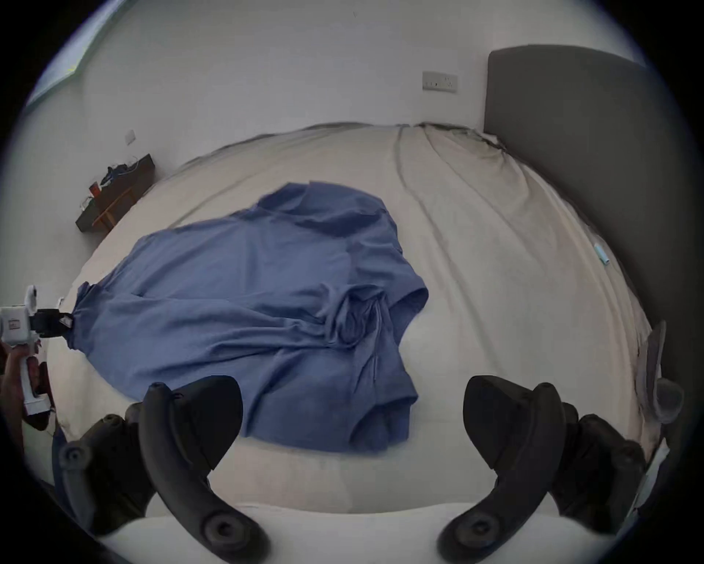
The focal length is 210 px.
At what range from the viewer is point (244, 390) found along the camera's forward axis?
15.2cm

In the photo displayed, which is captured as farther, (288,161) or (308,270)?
(288,161)

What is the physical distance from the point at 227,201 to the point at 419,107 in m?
0.991

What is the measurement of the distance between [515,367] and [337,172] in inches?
18.34

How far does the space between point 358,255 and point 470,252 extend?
145 mm

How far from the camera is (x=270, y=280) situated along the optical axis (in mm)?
236

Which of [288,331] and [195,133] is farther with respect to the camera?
[195,133]

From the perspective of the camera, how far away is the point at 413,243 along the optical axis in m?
0.257

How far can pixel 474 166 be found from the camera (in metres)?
0.433

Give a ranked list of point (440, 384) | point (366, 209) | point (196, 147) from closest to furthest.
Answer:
point (440, 384)
point (366, 209)
point (196, 147)

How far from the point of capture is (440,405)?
14.0 cm

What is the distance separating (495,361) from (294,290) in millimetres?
214

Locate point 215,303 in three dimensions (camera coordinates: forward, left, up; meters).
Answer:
(0.209, 0.159, -0.024)

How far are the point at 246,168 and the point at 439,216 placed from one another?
594 millimetres

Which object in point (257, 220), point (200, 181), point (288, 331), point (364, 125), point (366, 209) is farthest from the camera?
point (364, 125)

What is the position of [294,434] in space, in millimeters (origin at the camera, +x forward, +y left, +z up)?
(132, 45, -120)

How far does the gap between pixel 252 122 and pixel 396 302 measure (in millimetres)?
1289

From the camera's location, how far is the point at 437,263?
0.234 m

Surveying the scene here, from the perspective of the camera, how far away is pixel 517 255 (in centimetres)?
23.0

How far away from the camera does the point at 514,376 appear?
14.1cm

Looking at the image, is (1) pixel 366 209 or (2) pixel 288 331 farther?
(1) pixel 366 209

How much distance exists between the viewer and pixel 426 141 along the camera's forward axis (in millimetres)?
592

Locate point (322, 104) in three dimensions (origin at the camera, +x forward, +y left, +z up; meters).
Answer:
(0.801, 0.149, 0.900)
